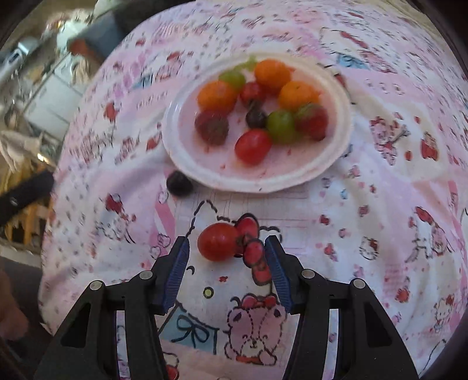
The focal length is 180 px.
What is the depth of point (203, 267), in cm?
13.9
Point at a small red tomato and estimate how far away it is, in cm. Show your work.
Location: (254, 144)
Opposite edges: (240, 137), (266, 154)
Size in pixels = sqrt((266 - 240)^2 + (154 - 137)^2) = 31 px
True size: about 2.8 cm
Depth = focal length * true size / size in pixels = 180 * 2.8 / 31 = 16.3 cm
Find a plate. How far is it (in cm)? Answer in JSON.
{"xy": [288, 165], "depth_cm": 15.0}
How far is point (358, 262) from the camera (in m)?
0.103
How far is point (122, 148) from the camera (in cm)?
22.4
